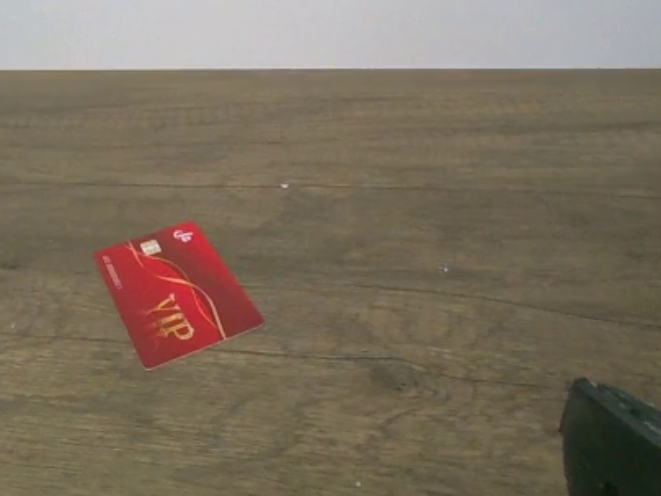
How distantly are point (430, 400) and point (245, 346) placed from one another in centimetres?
7.5

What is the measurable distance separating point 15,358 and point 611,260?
26.9 centimetres

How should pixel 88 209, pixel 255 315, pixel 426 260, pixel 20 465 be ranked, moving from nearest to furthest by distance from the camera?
pixel 20 465 < pixel 255 315 < pixel 426 260 < pixel 88 209

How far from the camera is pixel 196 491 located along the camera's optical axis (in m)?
0.213

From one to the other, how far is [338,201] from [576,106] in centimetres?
19.7

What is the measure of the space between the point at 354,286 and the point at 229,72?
260 millimetres

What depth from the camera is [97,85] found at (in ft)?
1.521

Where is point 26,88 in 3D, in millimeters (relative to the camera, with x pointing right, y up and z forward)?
(-233, 122, 458)

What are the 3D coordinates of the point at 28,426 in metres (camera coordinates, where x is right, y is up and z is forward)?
(-0.111, -0.066, 0.228)

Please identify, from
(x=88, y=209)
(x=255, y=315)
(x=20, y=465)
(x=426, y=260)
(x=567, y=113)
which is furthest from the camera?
(x=567, y=113)

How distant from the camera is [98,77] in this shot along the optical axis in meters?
0.475

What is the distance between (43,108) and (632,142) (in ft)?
1.282

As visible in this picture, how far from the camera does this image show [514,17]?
46.7 cm

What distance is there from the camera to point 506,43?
479mm

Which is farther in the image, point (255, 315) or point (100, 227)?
point (100, 227)

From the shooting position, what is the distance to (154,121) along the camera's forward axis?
0.418 meters

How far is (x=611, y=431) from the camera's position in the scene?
0.289 feet

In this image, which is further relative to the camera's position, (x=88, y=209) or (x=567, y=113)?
(x=567, y=113)

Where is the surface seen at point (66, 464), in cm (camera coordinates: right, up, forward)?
(-9.2, -7.5, 21.8)

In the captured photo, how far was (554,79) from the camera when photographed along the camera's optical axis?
0.476 m

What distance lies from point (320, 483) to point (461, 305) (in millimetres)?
105

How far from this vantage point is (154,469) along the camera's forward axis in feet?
0.717

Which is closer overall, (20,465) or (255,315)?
(20,465)
